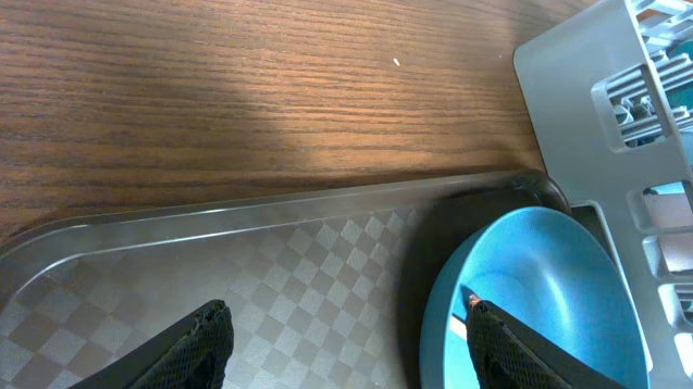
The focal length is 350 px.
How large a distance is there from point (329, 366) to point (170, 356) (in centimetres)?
15.0

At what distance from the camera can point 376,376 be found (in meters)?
0.214

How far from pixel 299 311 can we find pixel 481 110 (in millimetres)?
240

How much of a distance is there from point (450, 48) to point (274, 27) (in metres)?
0.167

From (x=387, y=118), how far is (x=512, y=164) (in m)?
0.138

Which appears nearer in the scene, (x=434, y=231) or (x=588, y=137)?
(x=434, y=231)

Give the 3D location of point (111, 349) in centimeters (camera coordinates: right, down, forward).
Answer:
(-10.7, 7.0, 15.9)

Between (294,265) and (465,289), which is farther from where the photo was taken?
(465,289)

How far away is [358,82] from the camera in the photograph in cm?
26.3

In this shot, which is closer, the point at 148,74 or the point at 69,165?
the point at 69,165

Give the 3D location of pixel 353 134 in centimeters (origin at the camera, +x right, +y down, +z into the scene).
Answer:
(0.5, -4.3, 25.1)

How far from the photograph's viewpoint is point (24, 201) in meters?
0.159

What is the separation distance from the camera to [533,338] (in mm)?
70

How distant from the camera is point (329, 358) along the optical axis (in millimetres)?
203

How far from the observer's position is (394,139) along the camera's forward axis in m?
0.267

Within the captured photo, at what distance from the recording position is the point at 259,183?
212 millimetres

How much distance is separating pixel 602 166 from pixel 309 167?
0.846 ft

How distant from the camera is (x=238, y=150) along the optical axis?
0.210 meters

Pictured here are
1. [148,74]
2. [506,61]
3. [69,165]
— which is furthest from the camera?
[506,61]

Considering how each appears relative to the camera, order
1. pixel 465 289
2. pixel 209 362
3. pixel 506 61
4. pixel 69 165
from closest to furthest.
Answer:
1. pixel 209 362
2. pixel 69 165
3. pixel 465 289
4. pixel 506 61

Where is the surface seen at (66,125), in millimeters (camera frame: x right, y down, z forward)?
(-138, -34, 173)

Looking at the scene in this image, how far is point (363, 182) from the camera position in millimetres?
246

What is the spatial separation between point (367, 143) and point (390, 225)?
0.199ft
